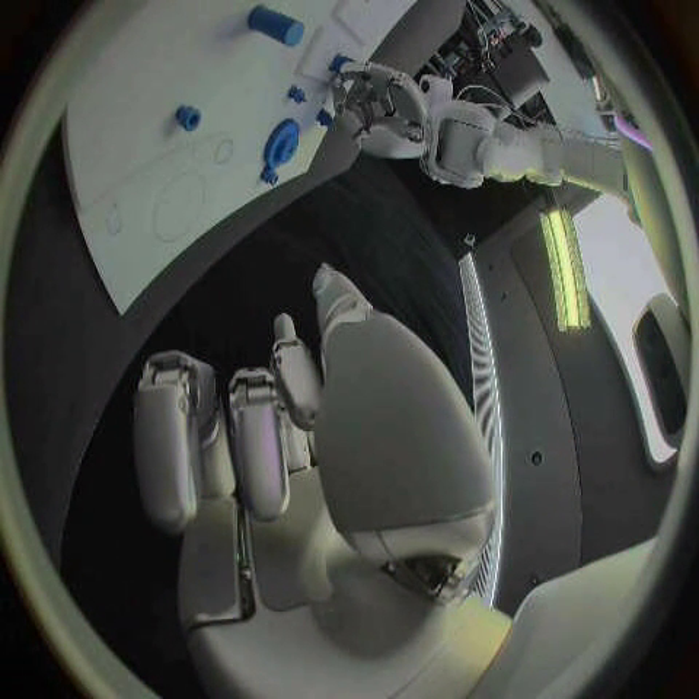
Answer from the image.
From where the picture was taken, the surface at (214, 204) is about 7.0 in away.
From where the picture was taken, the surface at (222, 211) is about 7.9 in away.
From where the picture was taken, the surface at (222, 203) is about 7.4 in away.
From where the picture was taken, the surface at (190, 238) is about 6.7 in away.
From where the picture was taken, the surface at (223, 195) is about 7.2 in away.
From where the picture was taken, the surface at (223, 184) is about 6.6 in away.
